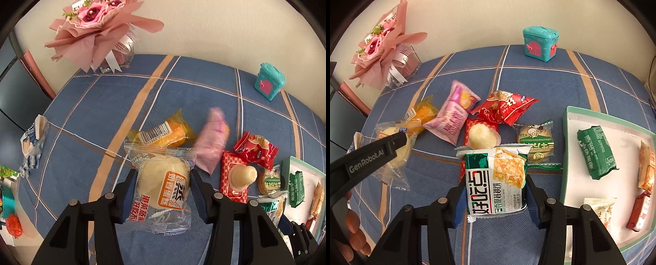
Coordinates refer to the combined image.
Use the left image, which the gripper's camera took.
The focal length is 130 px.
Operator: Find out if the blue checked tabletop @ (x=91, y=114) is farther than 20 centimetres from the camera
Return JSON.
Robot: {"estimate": true}
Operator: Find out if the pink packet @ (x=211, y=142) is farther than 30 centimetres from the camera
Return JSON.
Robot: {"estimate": false}
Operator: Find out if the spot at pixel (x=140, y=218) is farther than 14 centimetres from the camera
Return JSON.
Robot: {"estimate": false}
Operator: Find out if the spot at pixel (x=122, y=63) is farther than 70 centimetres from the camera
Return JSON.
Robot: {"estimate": false}
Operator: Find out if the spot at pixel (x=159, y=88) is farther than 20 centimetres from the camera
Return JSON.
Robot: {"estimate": true}
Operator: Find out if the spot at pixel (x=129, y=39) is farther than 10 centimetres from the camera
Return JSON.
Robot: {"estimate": true}
